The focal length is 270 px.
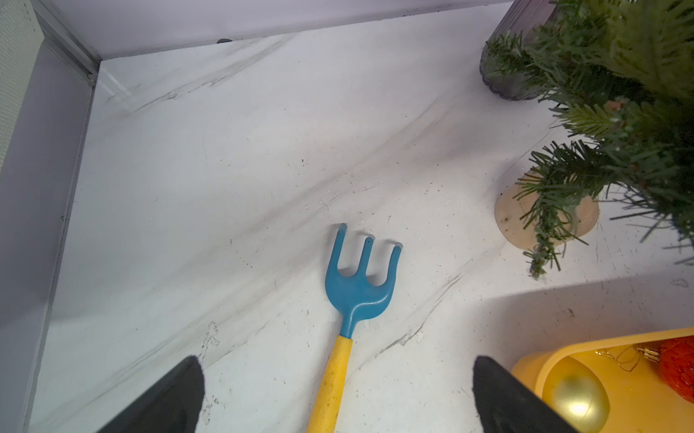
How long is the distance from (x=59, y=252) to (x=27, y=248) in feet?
0.090

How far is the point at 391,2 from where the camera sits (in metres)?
0.441

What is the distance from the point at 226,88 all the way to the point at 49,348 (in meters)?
0.355

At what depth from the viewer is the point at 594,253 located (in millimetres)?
303

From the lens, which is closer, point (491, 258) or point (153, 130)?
point (491, 258)

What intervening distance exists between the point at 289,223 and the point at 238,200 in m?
0.072

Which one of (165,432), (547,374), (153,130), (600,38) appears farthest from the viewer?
(153,130)

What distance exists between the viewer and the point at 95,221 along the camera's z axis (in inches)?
12.85

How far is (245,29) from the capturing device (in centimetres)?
44.1

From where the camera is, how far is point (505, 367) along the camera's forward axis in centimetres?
26.8

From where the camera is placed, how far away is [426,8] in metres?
0.454

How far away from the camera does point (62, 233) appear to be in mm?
328

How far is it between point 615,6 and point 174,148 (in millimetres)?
420

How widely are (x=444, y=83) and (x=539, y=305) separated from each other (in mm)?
289

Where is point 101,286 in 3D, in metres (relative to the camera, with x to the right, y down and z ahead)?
(-0.279, 0.075, 0.300)

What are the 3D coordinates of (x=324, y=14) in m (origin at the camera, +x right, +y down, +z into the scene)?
(-0.037, -0.306, 0.438)

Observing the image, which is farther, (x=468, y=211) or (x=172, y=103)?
(x=172, y=103)

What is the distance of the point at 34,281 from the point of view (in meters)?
0.297

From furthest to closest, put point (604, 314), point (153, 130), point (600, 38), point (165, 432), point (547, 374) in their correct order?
1. point (153, 130)
2. point (604, 314)
3. point (547, 374)
4. point (600, 38)
5. point (165, 432)

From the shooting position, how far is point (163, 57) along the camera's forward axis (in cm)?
41.0

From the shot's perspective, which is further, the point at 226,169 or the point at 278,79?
the point at 278,79

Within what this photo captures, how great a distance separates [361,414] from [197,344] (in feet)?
0.592

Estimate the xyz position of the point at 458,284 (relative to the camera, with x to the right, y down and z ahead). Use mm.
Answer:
(121, 70, 295)
